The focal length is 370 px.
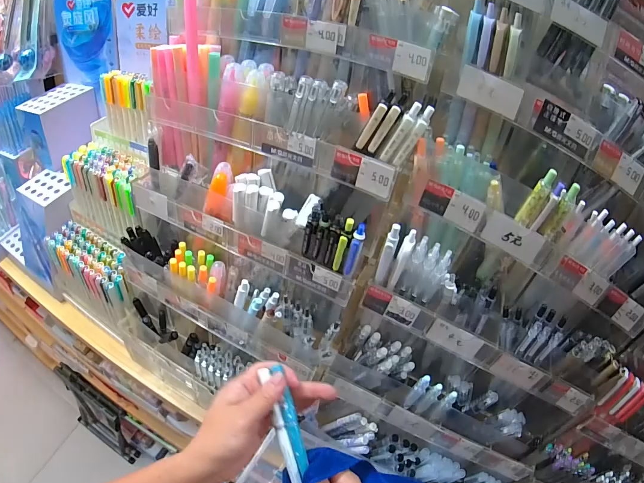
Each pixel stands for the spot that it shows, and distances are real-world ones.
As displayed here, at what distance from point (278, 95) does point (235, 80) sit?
0.048 m

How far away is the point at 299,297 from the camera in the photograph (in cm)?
38.8

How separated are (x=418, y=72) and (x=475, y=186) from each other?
10.5 cm

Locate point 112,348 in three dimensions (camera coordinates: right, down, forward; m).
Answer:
(-0.360, 0.184, 0.548)

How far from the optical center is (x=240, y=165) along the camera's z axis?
1.241ft

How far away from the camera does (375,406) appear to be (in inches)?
14.28

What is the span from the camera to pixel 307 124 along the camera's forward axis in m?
0.314

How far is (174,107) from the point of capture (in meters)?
0.362

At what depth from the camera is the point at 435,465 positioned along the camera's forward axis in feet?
1.192

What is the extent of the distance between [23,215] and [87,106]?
253 mm

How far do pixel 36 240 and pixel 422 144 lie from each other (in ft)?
2.119

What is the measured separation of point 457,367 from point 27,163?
85.2cm

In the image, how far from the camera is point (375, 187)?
317 millimetres

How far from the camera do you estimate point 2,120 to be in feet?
1.805

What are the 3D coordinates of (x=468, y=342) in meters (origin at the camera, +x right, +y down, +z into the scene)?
(0.142, 0.091, 0.324)

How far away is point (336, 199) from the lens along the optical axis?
35.4cm

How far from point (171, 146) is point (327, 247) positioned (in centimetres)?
22.4

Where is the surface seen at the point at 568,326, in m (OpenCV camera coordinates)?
(0.256, 0.077, 0.310)
